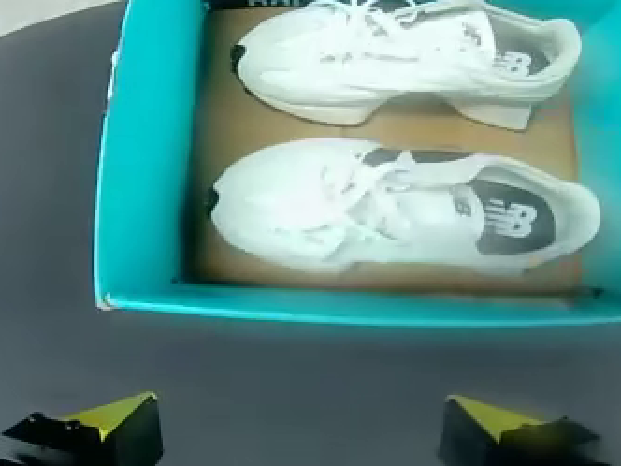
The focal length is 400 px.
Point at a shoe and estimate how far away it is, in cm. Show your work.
Position in the image: (317, 206)
Edge pixels: (404, 152), (404, 262)
Span in the image = 262 - 152 = 110 px
Real span: about 7.7 cm
Distance = focal length * real span / span in the image = 400 * 7.7 / 110 = 28.0 cm
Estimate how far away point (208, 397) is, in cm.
34.9
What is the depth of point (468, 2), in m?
0.23
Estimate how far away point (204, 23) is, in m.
0.33
